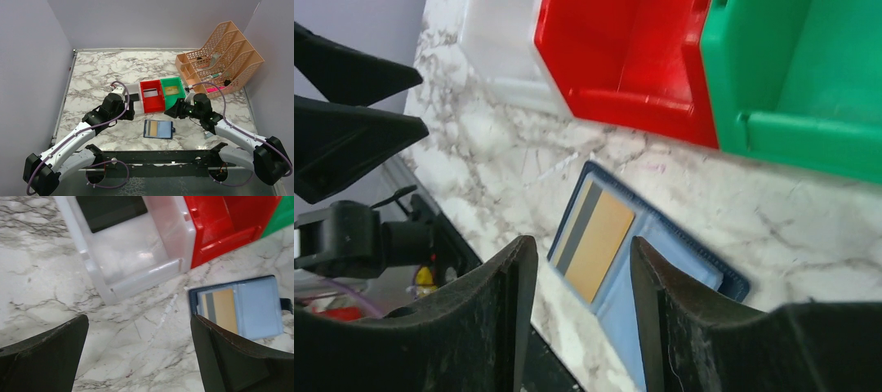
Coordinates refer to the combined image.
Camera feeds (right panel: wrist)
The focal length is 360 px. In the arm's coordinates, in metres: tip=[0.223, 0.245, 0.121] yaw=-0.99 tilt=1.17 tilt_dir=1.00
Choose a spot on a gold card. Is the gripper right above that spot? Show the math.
Gold card: pixel (599, 245)
Spot straight below the gripper: (698, 242)
Error right in the picture ~ -0.080 m
Error up in the picture ~ -0.002 m
Picture right, in the arm's axes = (cos(yaw), sin(yaw)) = (cos(-0.99), sin(-0.99)) = (0.549, -0.836)
Picture up, in the arm's axes = (-sin(yaw), cos(yaw)) = (0.836, 0.549)
Move = error right * picture right + error up * picture up = -0.080 * (0.549, -0.836) + (-0.002) * (0.836, 0.549) = (-0.046, 0.066) m
New position = tip + move = (0.223, 0.245) + (-0.046, 0.066) = (0.177, 0.311) m
Distance to move = sqrt((-0.046)**2 + 0.066**2) = 0.080 m
Lined up (within 0.02 m)? 0.080 >= 0.02, so no
